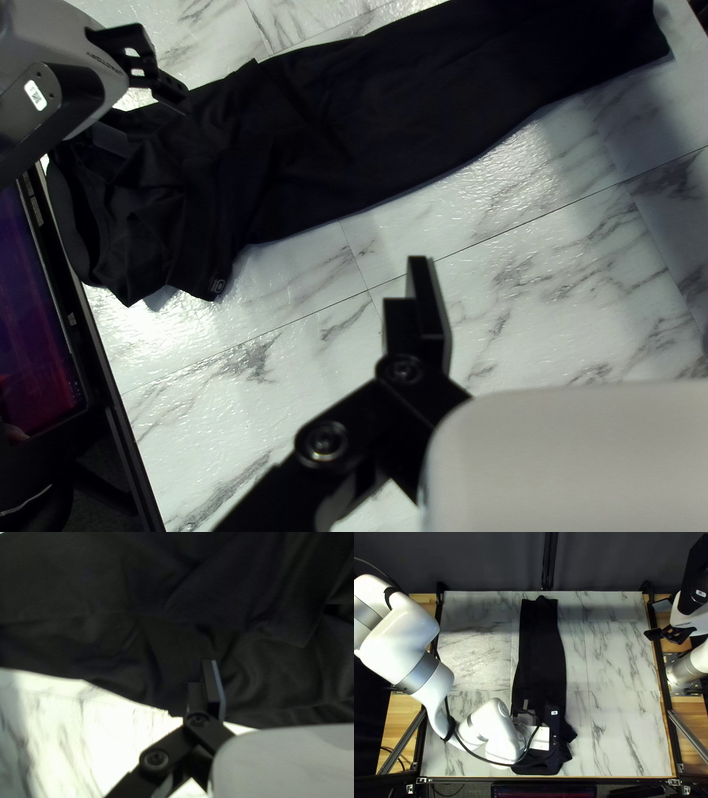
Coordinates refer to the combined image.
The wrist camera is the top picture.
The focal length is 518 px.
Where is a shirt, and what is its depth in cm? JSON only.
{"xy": [373, 127], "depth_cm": 58.8}
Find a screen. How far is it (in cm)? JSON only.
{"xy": [19, 304], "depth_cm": 63.0}
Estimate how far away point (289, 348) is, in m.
0.580
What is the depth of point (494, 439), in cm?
7.3
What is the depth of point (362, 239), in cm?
58.8
